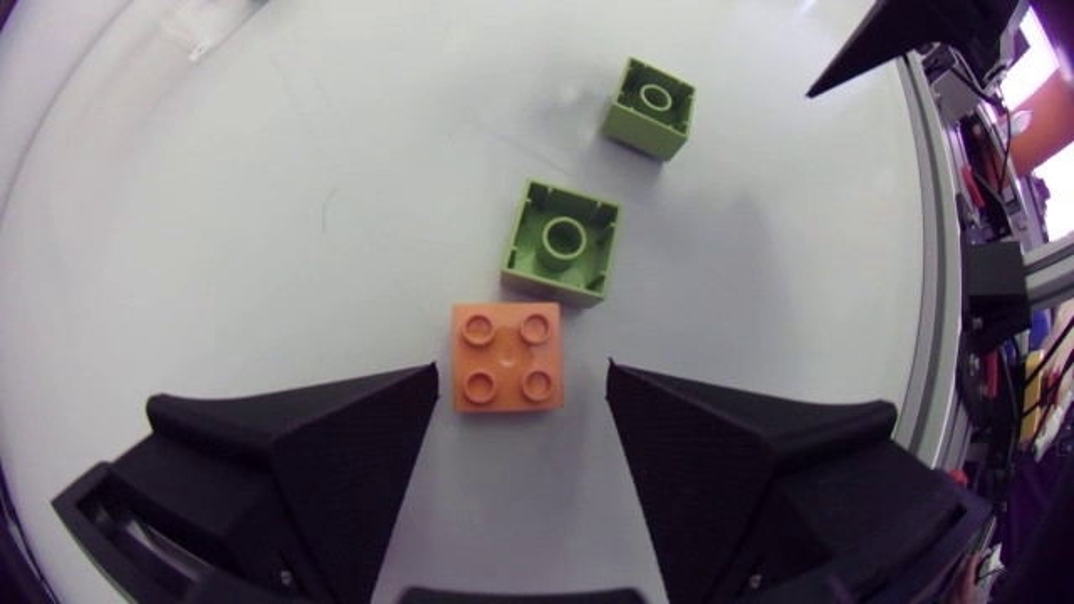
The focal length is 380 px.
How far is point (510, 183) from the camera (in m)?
0.140
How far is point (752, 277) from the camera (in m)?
0.139
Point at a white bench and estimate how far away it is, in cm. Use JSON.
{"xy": [252, 217], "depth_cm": 12.9}
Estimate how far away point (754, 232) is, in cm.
14.5
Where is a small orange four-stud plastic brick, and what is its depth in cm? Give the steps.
Pixel: (507, 356)
Endpoints: (449, 358), (560, 356)
Size in the image = √((560 - 449)² + (358 - 356)²) = 111 px
True size ≈ 3.1 cm
Distance = focal length × true size / size in the image = 380 × 3.1 / 111 = 10.6 cm
